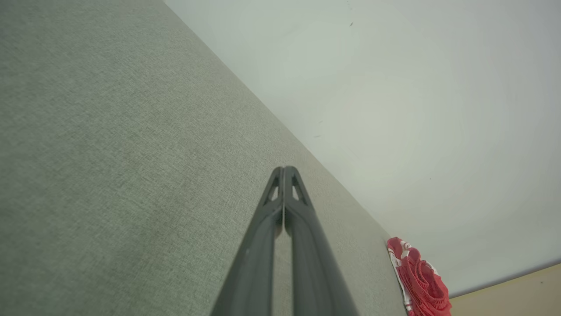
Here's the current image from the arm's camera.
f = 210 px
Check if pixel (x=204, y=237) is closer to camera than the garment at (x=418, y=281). yes
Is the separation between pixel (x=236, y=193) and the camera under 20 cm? no
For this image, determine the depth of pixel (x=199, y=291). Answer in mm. 171 mm
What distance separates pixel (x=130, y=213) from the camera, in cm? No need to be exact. 16 cm
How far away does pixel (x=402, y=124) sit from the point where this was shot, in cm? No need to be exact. 64 cm
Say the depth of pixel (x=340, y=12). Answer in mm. 505 mm
